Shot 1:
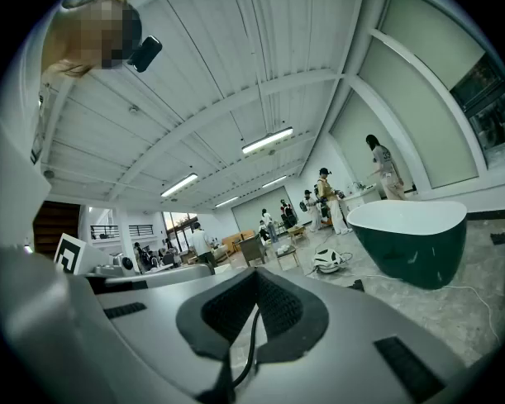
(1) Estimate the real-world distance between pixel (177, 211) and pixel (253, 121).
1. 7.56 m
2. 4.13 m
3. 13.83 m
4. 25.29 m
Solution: 2. 4.13 m
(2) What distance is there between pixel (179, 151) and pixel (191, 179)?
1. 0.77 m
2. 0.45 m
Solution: 1. 0.77 m
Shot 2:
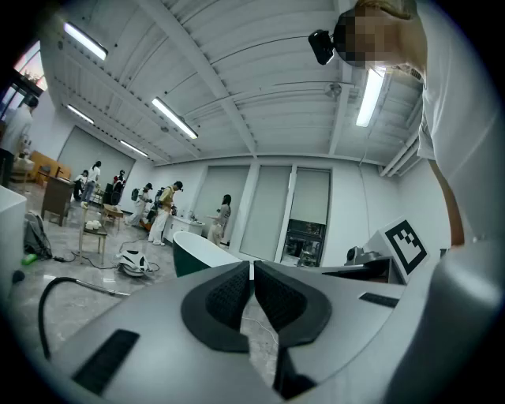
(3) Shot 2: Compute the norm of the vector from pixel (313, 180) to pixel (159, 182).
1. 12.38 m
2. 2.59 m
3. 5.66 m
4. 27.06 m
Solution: 3. 5.66 m
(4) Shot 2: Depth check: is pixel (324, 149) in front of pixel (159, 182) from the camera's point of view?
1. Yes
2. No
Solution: 1. Yes
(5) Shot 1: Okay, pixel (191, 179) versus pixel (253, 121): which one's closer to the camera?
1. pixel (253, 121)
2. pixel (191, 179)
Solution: 1. pixel (253, 121)
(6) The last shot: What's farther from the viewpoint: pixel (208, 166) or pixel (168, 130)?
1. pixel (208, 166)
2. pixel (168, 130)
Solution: 1. pixel (208, 166)
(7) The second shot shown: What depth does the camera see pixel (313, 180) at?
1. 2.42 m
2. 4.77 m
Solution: 1. 2.42 m
